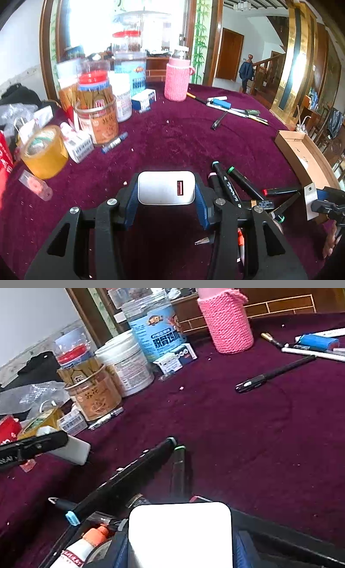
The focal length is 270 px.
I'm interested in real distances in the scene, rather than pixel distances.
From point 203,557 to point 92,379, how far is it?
1.308 ft

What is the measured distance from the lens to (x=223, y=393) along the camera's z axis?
0.373 meters

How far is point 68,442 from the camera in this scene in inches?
11.26

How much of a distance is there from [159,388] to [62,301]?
5.205ft

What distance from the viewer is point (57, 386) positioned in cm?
126.6

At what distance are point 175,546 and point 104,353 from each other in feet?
1.450

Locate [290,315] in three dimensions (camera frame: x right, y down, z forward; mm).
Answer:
(254, -258, 523)

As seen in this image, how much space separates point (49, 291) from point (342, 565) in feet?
6.487

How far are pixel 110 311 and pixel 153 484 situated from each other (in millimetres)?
1517

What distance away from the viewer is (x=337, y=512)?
6.18 inches

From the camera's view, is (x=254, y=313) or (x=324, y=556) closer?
(x=324, y=556)

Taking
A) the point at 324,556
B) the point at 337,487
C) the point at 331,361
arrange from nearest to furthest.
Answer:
the point at 324,556 < the point at 337,487 < the point at 331,361

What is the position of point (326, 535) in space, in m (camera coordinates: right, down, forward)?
(0.102, 0.067, 0.146)

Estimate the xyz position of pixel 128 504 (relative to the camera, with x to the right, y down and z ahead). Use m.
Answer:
(-0.042, 0.072, 0.246)

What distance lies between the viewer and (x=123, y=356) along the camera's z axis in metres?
0.481

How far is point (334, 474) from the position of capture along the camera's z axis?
18.5cm

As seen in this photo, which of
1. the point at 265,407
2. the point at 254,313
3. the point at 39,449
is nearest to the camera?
the point at 39,449

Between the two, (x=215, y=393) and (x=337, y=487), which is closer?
(x=337, y=487)

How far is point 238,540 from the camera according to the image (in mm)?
101

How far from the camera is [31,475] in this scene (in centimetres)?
41.3

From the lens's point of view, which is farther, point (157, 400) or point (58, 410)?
point (58, 410)

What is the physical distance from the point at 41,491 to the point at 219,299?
42.6 cm

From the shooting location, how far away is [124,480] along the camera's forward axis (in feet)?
0.833
